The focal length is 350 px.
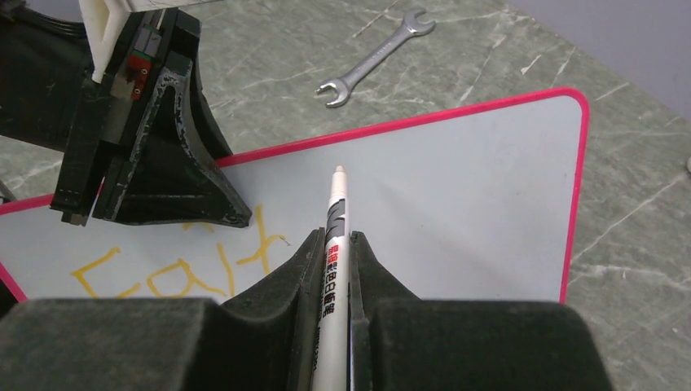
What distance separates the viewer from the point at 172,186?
19.5cm

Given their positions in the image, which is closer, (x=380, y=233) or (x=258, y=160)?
(x=258, y=160)

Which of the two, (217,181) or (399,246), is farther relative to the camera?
(399,246)

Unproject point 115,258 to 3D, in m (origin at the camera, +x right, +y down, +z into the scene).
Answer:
(-0.159, 0.043, 0.235)

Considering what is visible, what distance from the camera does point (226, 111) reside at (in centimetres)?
48.7

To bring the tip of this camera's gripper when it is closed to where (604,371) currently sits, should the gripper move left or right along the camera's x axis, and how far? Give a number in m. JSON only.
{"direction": "right", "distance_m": 0.028}

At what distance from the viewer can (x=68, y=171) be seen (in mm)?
155

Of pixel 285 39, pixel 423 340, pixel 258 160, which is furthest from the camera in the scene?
pixel 285 39

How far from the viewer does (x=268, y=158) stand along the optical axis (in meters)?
0.229

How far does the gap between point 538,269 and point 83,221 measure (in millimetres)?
327

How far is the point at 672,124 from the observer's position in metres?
0.495

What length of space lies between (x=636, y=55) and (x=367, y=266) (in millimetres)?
588

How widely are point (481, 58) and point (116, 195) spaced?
0.509 m

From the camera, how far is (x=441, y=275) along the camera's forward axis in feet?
0.954

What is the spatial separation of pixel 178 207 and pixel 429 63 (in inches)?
16.87

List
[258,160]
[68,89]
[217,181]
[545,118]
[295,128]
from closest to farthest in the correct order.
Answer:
[68,89], [217,181], [258,160], [545,118], [295,128]

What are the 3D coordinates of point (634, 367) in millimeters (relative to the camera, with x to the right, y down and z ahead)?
(321, 197, 397)

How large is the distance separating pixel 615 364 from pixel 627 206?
7.74 inches

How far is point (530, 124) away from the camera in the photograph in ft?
0.832

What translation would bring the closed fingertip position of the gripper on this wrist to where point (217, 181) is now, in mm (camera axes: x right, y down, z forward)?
(-71, -26, 53)

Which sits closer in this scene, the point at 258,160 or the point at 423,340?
the point at 423,340

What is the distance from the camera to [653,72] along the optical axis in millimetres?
486

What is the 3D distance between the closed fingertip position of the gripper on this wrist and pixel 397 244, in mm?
132

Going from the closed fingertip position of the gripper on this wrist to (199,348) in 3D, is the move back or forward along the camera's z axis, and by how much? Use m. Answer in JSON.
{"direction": "back", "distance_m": 0.113}

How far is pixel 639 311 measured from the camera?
1.365ft

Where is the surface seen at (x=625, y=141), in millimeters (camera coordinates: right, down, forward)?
(380, -73, 485)

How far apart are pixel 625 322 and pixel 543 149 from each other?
0.298 meters
